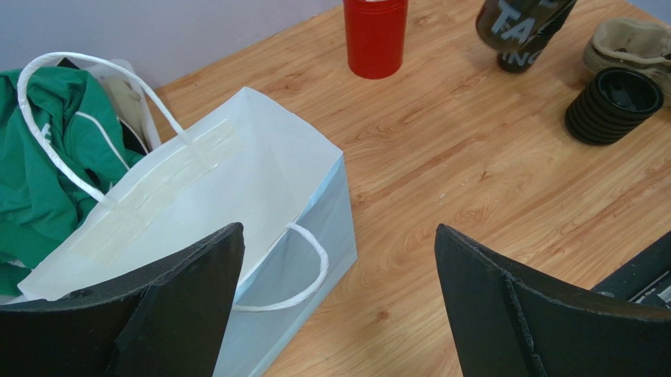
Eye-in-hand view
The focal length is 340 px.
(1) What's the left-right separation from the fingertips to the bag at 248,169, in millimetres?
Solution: From here, 94 mm to the left.
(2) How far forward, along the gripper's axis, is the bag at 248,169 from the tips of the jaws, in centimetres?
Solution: Something like 15.8 cm.
